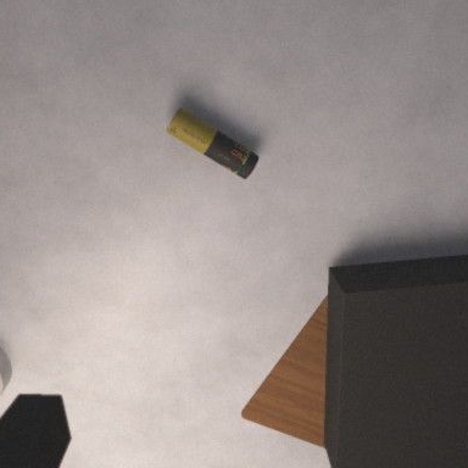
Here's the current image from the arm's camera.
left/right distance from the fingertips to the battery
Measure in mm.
That's 20 mm to the left.
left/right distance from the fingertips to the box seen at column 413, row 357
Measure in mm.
That's 154 mm to the right.
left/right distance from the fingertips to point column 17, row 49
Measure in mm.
That's 158 mm to the left.
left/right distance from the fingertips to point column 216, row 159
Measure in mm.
That's 18 mm to the left.
